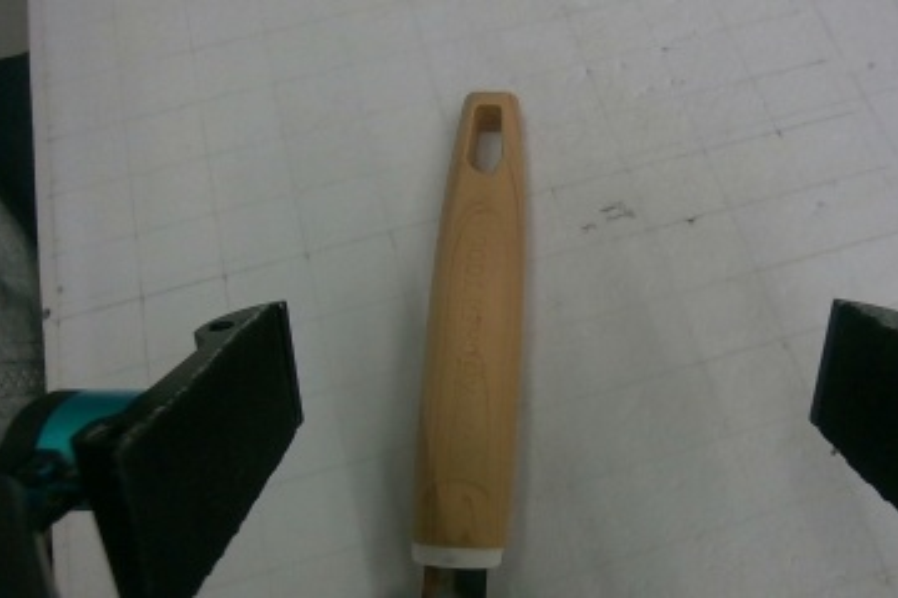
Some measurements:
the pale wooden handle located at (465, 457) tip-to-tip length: 4.6 inches
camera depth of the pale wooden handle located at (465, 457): 4.6 inches
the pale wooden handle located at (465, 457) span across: 0.9 inches
